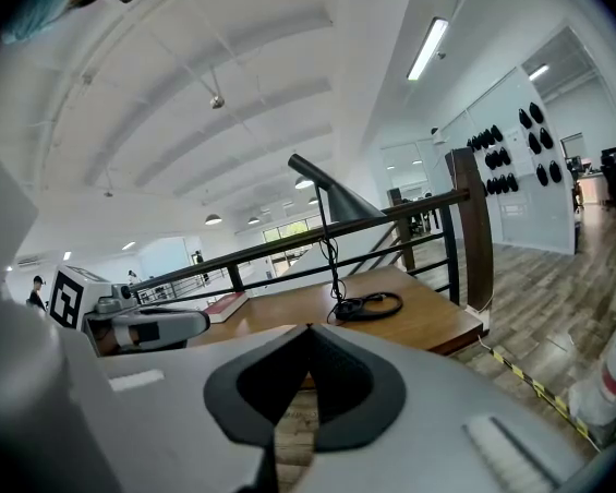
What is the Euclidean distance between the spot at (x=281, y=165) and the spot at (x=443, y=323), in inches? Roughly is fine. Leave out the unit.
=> 240
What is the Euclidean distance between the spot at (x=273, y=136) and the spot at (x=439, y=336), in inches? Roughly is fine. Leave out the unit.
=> 191
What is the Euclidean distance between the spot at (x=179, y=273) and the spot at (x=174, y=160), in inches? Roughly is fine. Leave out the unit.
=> 154
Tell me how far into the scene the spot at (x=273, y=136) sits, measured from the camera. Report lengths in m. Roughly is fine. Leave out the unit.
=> 3.82
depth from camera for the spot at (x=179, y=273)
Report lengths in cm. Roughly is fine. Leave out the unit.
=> 104
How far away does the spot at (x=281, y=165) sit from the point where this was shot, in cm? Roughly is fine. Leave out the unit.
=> 543
